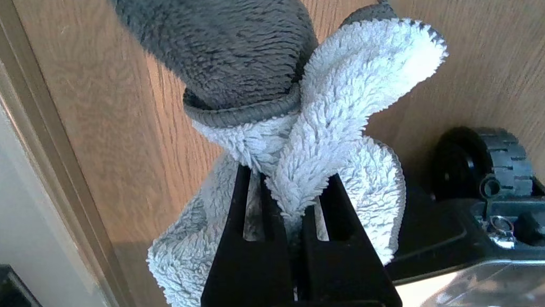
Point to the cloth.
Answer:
(284, 111)

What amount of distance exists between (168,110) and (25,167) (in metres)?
0.205

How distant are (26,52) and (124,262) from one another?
485 mm

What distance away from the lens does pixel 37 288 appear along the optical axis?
1.595 feet

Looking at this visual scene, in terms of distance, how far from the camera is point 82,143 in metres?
0.514

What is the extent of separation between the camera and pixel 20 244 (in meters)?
0.442

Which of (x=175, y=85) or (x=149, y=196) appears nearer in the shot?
(x=175, y=85)

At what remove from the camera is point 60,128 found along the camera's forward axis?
0.488 m

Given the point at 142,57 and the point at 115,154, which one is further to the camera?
the point at 115,154

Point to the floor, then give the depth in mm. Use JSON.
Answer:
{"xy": [495, 36], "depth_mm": 445}

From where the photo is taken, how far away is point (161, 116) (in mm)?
493

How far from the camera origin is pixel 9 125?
1.326 feet

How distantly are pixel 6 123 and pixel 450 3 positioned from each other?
0.553 meters

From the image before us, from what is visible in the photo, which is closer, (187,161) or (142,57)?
(142,57)

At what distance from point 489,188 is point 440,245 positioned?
9.4cm

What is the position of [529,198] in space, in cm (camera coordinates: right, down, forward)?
(28.4, 5.0, 39.6)

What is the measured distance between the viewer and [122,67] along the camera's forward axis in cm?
43.8

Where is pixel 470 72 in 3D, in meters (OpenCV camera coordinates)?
(0.264, -0.109, 0.474)

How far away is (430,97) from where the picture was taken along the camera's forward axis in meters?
0.496
